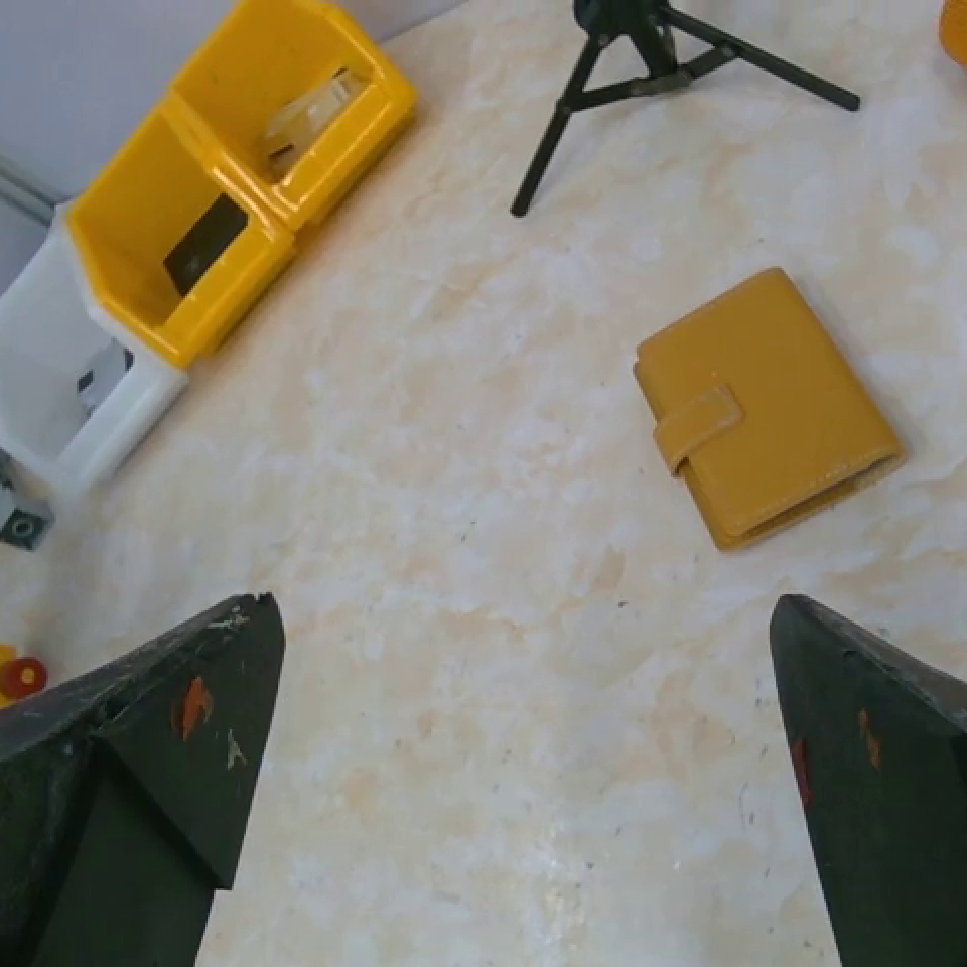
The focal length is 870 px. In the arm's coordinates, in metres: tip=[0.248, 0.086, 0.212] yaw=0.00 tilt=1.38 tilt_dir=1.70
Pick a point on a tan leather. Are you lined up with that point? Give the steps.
Tan leather: at (776, 438)
Where the gripper would land if it went straight down: (839, 775)
Error right in the image ≈ 0.001 m
Error up in the image ≈ 0.123 m
Image right, in the arm's axes = (cos(yaw), sin(yaw)) = (cos(0.00), sin(0.00)) = (1.000, 0.000)
Image up, in the arm's axes = (-sin(yaw), cos(yaw)) = (0.000, 1.000)
Move = error right × image right + error up × image up = 0.001 × (1.000, 0.000) + 0.123 × (0.000, 1.000) = (0.001, 0.123) m
Goal = tip + move = (0.248, 0.086) + (0.001, 0.123) = (0.249, 0.209) m
Length of the move = √(0.001² + 0.123²) = 0.123 m
Lined up (within 0.02 m)? 0.123 ≥ 0.02, so no
